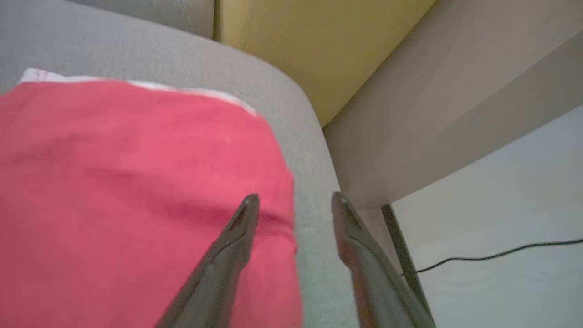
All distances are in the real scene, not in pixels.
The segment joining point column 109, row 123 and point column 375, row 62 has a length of 0.451 m.
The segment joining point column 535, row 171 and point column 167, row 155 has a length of 0.650 m.
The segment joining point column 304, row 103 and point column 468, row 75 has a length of 0.276 m.
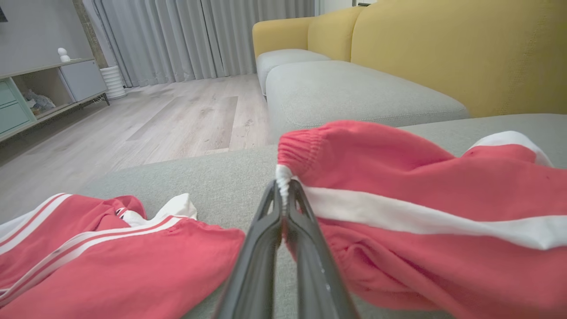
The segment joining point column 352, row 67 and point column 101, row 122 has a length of 2.125 m.
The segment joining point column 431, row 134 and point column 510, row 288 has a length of 0.331 m.
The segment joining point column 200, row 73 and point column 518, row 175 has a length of 3.807 m.
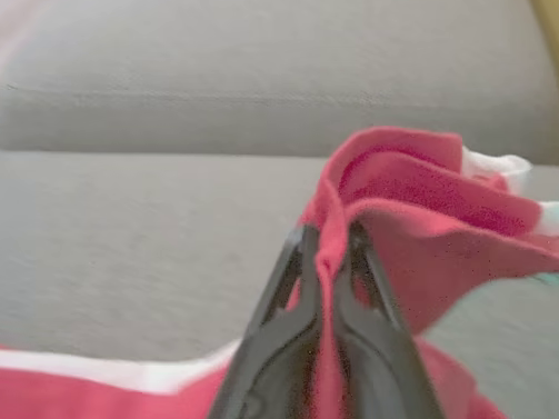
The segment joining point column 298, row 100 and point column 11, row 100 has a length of 0.275 m.
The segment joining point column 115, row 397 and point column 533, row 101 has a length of 0.418 m.
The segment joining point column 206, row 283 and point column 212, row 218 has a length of 0.052 m.
